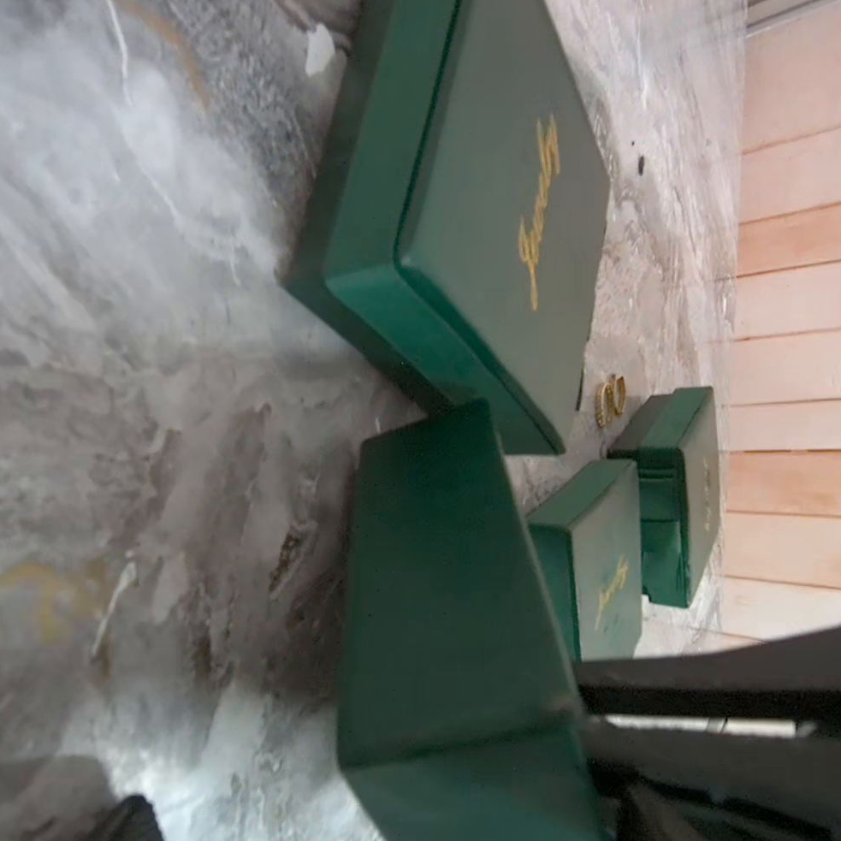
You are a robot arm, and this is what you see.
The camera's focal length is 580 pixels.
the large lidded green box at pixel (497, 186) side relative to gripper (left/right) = right
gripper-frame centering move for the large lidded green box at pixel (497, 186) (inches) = 0.9 to the right and 3.4 up
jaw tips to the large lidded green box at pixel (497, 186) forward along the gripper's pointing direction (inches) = 2.8
